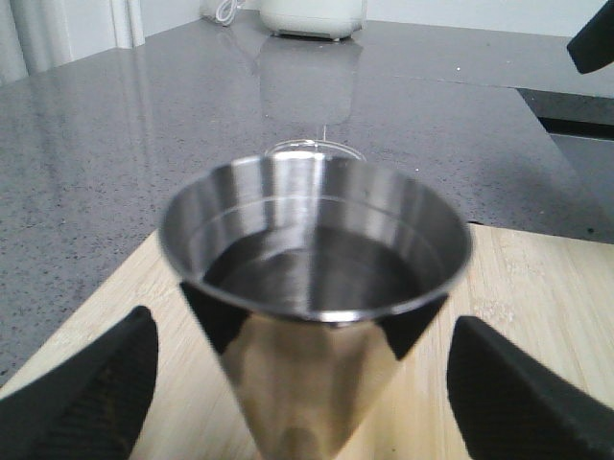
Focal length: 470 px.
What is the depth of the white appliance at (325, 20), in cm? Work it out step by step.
Real size ≈ 20.0 cm
Opposite edges: (262, 20), (364, 20)
Size in the image = 364 - 262 = 102 px
Depth = focal length * real size / size in the image = 470 * 20.0 / 102 = 92.2 cm
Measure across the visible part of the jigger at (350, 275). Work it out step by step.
Real size ≈ 7.0 cm
Opposite edges: (211, 343), (465, 221)
Size in the image = sqrt((465 - 211)^2 + (343 - 221)^2) = 282 px
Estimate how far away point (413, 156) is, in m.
0.444
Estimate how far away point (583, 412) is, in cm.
7.3
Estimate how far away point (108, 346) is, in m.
0.090
